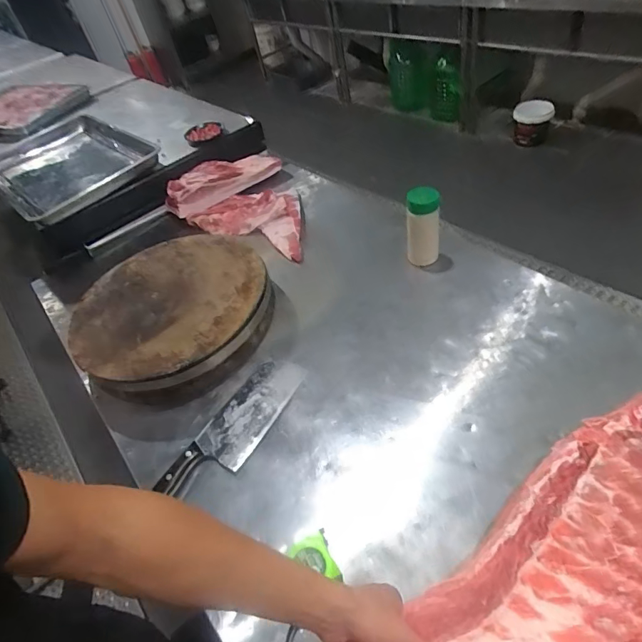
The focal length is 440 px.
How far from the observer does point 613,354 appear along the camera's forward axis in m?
0.702

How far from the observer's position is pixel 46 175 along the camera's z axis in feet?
4.754

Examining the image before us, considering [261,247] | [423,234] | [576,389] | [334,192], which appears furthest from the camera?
[334,192]

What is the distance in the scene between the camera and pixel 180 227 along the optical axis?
1.251 m

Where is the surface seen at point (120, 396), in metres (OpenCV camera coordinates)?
(-0.366, 0.137, 0.805)

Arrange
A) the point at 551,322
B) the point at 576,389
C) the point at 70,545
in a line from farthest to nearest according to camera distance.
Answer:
the point at 551,322
the point at 576,389
the point at 70,545

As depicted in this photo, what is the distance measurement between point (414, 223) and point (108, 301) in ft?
2.154

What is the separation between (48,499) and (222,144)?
1.202m

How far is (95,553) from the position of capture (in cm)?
32.4

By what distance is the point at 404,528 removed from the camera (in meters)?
0.589

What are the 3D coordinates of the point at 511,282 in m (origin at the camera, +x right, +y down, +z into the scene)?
(0.365, -0.073, 0.849)

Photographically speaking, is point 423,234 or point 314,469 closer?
point 314,469

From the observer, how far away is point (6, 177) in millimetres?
1401

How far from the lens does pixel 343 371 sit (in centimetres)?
78.1

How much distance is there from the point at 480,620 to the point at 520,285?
1.909 ft

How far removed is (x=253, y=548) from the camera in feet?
1.298

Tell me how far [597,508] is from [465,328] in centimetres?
35.7

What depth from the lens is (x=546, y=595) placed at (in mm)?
465

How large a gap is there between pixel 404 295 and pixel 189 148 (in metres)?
0.819

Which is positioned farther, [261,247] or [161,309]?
[261,247]

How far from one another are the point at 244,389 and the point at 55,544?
48.2 centimetres

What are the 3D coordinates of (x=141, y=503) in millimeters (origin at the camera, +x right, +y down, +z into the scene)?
(-146, 149, 359)
